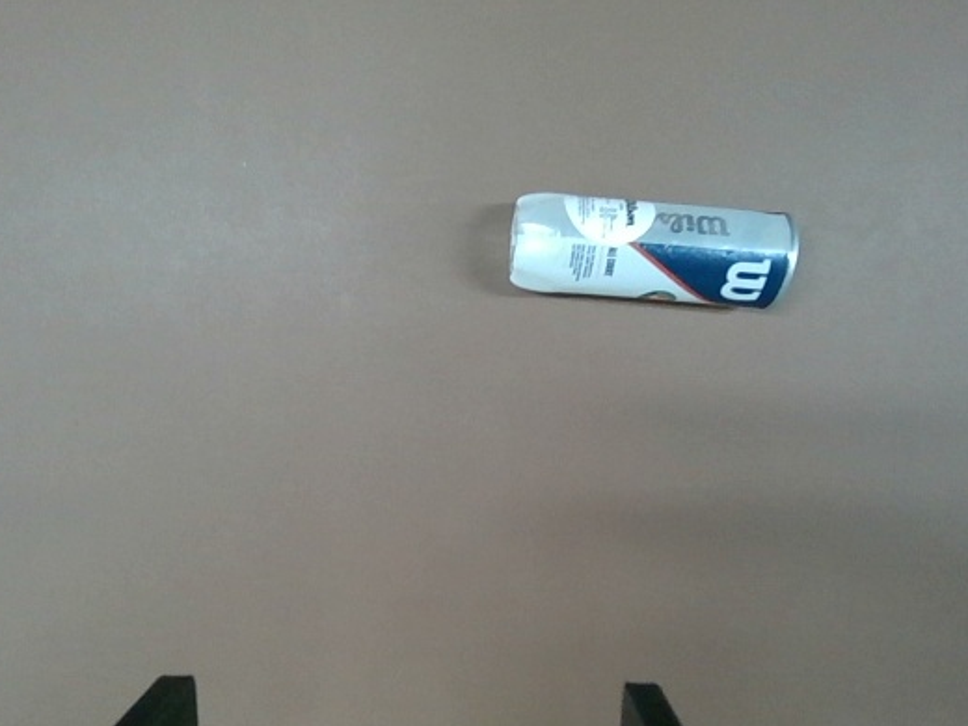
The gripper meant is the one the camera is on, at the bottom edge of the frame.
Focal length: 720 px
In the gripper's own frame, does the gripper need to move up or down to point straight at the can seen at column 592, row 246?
up

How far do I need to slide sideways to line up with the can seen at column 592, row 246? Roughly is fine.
right by 11 centimeters

